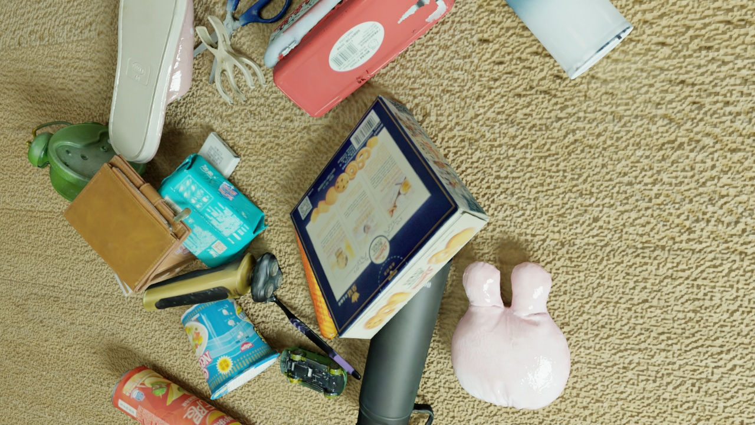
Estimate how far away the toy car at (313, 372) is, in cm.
67.8
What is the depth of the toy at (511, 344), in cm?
55.7
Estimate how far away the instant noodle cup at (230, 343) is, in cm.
69.9
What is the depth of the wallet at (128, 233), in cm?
63.3
